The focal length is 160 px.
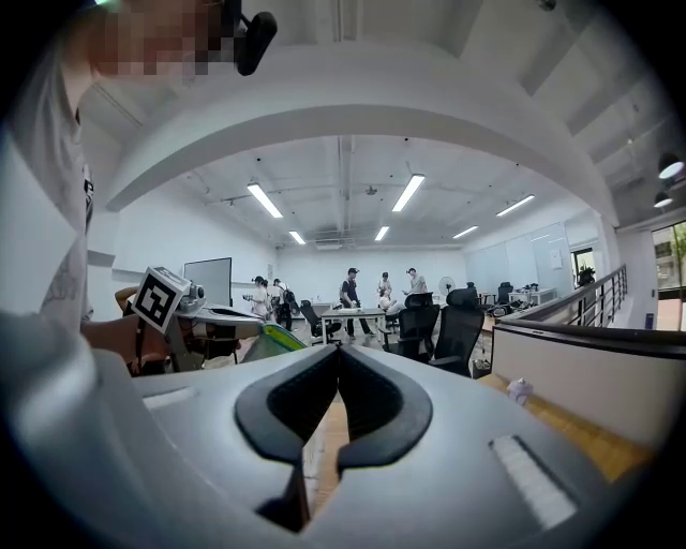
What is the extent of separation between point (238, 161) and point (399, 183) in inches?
136.45

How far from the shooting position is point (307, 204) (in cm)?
400.9

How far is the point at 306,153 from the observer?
2.385 m

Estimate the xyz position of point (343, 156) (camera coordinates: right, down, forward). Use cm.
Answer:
(1.6, -194.1, 246.6)

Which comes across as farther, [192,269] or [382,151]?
[382,151]

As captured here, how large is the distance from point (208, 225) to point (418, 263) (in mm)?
6441

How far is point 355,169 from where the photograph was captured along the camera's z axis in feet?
9.982

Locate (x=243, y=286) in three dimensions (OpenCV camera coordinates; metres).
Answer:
(-2.864, 0.537, 4.252)

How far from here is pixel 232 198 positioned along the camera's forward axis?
270.9cm

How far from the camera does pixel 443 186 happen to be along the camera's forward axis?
3498mm

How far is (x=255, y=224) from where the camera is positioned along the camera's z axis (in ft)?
14.670

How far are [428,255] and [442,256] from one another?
600 millimetres

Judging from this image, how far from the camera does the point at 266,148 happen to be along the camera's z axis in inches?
84.09

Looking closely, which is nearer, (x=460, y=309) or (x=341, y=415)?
(x=341, y=415)

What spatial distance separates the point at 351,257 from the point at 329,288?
136.1 cm

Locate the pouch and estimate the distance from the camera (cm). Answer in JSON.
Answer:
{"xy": [272, 341], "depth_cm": 22.5}

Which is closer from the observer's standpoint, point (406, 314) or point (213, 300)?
point (406, 314)

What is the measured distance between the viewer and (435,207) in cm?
453.2
